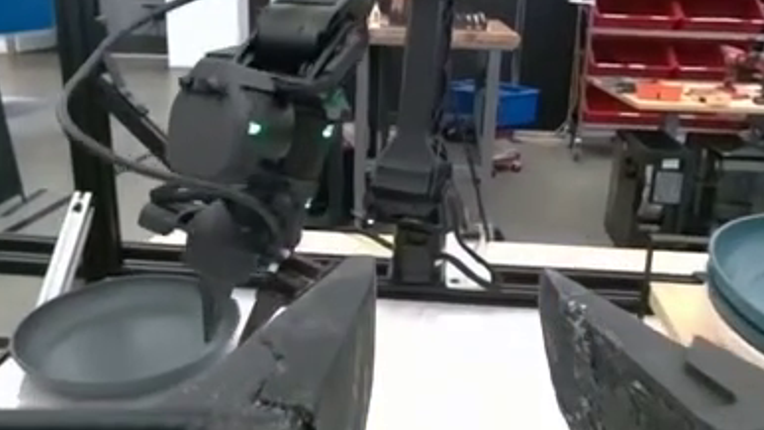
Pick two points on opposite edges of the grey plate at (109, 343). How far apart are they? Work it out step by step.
Actual span ≈ 19.7 cm
Edge pixels: (14, 336), (232, 336)
Span in pixels = 232 - 14 = 218 px
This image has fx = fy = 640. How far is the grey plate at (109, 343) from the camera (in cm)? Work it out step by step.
Depth = focal length · actual span / span in pixels = 640 · 19.7 / 218 = 57.8 cm
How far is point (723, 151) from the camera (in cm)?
275.6
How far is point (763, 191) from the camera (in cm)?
274.8
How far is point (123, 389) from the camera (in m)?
0.507
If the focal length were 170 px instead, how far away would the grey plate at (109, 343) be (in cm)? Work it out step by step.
Depth = focal length · actual span / span in pixels = 170 · 19.7 / 218 = 15.4 cm
